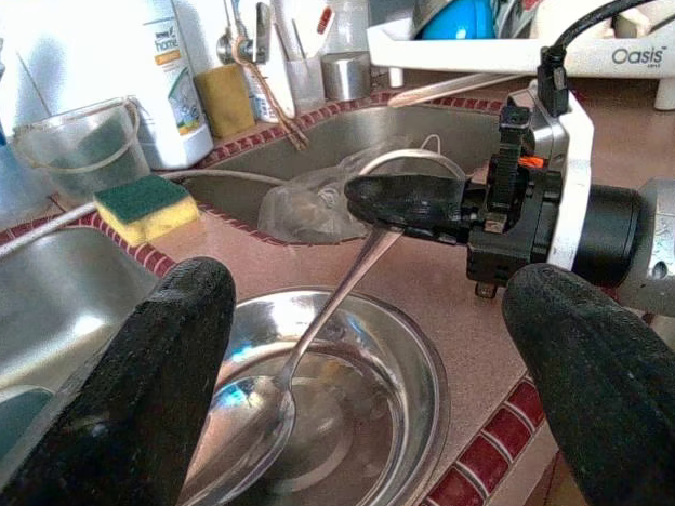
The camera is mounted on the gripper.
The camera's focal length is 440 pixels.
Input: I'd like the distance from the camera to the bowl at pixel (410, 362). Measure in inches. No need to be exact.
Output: 8
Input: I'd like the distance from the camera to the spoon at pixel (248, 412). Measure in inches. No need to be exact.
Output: 8
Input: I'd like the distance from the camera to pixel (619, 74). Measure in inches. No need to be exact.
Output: 18
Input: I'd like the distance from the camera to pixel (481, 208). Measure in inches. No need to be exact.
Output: 8
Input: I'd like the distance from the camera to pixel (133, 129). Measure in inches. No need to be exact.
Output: 19
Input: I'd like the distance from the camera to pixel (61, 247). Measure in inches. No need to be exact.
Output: 18
